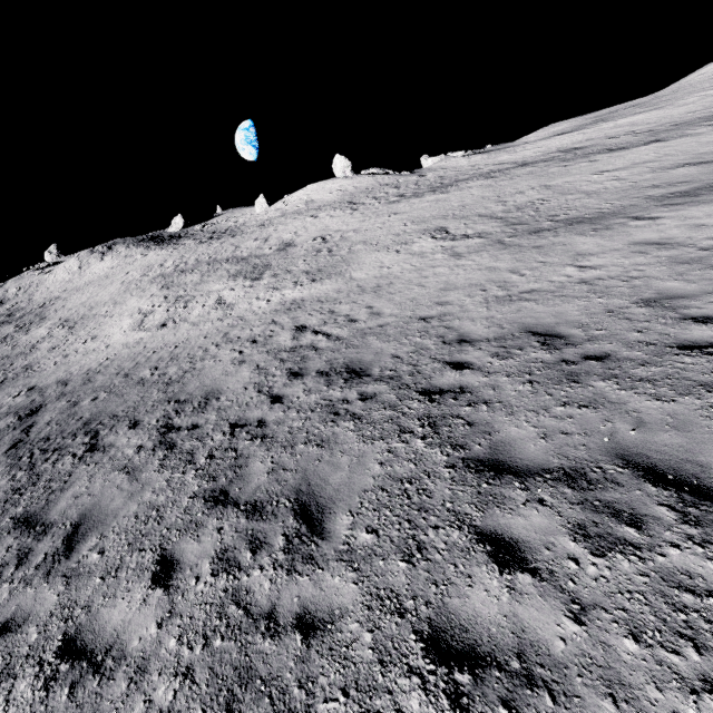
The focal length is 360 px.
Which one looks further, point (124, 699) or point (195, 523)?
point (195, 523)

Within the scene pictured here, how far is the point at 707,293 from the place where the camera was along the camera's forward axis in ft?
22.5

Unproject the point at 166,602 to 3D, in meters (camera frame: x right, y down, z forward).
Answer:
(-2.20, 2.84, 4.12)

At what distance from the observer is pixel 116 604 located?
169 inches

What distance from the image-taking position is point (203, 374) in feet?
37.5

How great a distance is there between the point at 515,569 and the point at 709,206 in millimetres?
13869

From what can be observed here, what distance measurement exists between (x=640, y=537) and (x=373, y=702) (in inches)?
107

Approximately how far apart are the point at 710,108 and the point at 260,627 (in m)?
40.4

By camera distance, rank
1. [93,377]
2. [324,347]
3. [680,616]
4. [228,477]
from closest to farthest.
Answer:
[680,616], [228,477], [324,347], [93,377]

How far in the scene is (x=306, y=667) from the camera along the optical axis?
3.10 m

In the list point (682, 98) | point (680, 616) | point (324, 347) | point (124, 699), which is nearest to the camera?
point (680, 616)

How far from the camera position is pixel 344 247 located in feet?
72.5

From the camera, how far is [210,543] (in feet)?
15.6

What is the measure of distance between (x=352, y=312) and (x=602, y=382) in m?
8.43

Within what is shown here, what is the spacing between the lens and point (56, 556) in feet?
17.8

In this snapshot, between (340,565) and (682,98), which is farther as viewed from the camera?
(682,98)

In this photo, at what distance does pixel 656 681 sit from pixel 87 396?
1575cm

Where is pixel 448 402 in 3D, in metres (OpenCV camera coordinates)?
(1.58, 0.79, 6.13)

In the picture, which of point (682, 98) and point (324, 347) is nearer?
point (324, 347)

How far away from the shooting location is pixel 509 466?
4.48 meters

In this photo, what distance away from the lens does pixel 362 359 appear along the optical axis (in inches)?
351

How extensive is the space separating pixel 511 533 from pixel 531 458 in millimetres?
1150

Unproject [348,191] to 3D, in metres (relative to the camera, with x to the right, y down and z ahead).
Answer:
(-1.01, -19.95, 43.00)
